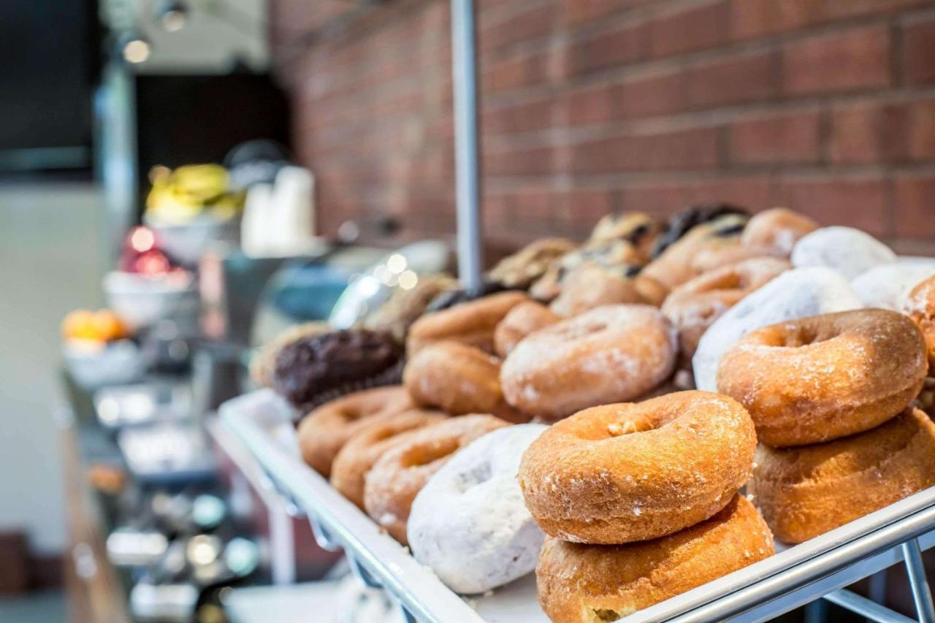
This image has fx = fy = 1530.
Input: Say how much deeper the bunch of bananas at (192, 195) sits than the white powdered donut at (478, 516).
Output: Approximately 216.2 centimetres.
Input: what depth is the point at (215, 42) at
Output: Approximately 367.4 centimetres.
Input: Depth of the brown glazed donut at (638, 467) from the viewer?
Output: Approximately 58.6 centimetres.
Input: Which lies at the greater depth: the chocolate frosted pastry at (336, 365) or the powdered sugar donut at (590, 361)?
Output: The chocolate frosted pastry.
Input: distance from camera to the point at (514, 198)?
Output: Approximately 180.8 centimetres.
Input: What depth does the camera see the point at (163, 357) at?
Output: Approximately 219.1 centimetres.
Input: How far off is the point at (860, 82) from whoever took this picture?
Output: Approximately 111.7 centimetres.
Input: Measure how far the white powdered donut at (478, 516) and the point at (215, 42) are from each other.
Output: Approximately 316.7 centimetres.
